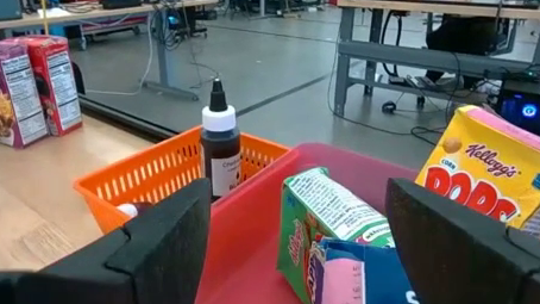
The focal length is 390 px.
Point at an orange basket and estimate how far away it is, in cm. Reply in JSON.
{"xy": [157, 179], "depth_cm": 34.7}
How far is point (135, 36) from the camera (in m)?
5.418
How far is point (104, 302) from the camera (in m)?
0.050
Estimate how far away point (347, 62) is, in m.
2.723
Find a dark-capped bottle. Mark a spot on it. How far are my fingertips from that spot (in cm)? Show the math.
Where the fingertips would meet: pixel (297, 193), depth ~ 10.9 cm
Dark-capped bottle: pixel (220, 150), depth ~ 31.6 cm
Forward = object depth - fingertip depth = 31.6 - 10.9 = 20.7 cm
Right of the fingertips ~ -4.3 cm
Down from the fingertips ~ 0.0 cm
Straight-line distance = sqrt(forward**2 + right**2 + down**2) = sqrt(20.7**2 + (-4.3)**2 + 0.0**2) = 21.1 cm
